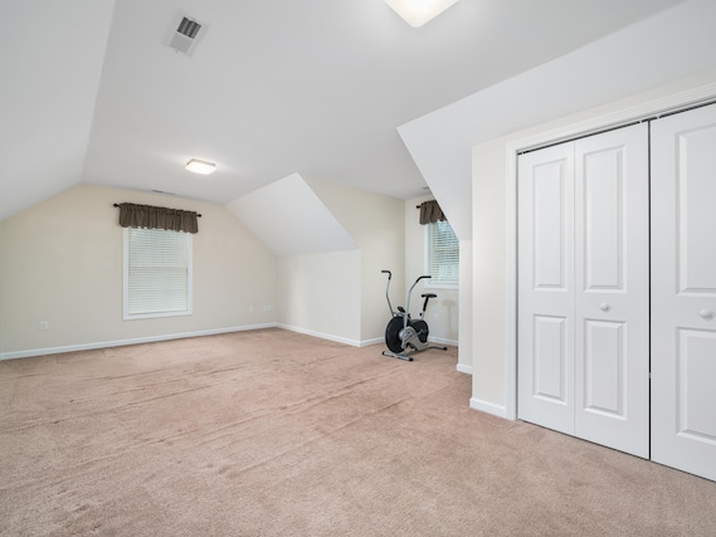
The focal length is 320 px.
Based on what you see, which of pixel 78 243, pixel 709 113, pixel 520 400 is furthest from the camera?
pixel 78 243

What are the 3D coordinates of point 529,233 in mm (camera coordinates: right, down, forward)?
(1357, -278, 2479)

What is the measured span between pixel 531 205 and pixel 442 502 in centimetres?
210

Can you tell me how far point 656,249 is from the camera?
1921mm

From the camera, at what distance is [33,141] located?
270 centimetres

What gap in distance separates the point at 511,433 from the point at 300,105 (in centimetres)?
306

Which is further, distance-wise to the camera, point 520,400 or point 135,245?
point 135,245

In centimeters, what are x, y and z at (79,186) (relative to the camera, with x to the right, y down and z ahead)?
(-423, -125, 517)

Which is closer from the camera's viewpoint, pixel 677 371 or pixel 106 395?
pixel 677 371

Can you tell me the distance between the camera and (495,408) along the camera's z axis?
261 cm

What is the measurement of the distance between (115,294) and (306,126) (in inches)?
175

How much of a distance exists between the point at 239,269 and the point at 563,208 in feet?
19.4

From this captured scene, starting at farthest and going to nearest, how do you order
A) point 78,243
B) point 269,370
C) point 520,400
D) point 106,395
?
point 78,243 > point 269,370 > point 106,395 > point 520,400

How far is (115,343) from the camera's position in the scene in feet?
17.5

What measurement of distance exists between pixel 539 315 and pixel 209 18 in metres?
2.88

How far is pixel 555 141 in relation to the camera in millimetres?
2360

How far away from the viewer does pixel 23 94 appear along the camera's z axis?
201 centimetres

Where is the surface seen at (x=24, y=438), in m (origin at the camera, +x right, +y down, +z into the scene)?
(-2.37, 1.21, 2.43)

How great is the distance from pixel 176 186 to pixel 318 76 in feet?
12.7

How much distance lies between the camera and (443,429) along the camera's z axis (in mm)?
2407

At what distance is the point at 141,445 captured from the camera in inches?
90.5

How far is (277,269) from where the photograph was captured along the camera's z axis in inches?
286

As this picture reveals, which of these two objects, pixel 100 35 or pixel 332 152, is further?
pixel 332 152
